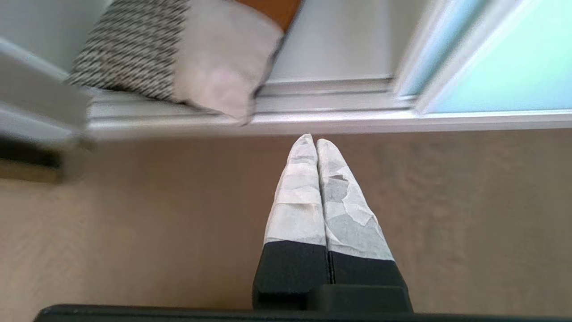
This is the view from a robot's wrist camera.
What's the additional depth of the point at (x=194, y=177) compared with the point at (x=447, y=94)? approx. 21.9 cm
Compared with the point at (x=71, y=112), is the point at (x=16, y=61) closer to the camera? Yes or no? yes
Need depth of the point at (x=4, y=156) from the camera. approx. 68.8 cm
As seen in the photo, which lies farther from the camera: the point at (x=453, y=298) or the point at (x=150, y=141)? the point at (x=150, y=141)
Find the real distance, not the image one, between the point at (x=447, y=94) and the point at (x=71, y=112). approx. 81.0 cm
